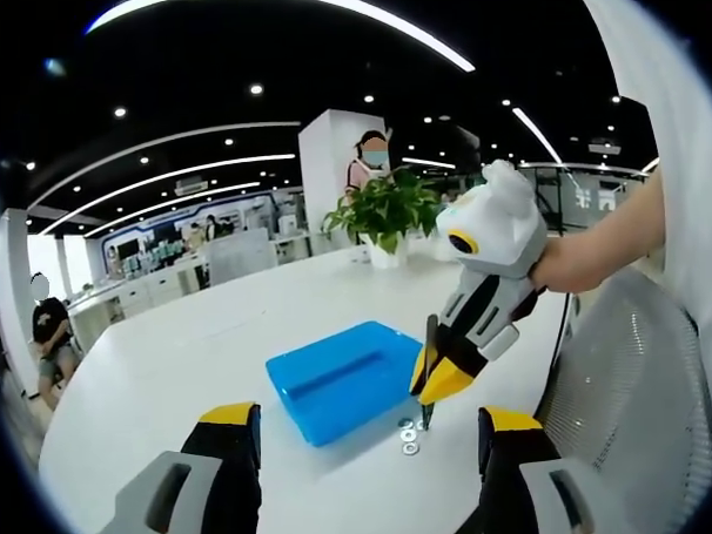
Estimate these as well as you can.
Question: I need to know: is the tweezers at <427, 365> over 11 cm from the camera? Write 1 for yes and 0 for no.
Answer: 1

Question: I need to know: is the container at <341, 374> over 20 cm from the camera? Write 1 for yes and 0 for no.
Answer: 1

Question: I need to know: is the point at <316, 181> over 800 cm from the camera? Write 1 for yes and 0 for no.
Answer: 0

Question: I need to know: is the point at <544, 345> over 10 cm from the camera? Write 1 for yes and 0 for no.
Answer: 1

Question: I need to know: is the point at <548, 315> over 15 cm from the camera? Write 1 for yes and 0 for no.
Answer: 1

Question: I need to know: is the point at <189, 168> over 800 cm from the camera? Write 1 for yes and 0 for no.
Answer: 0

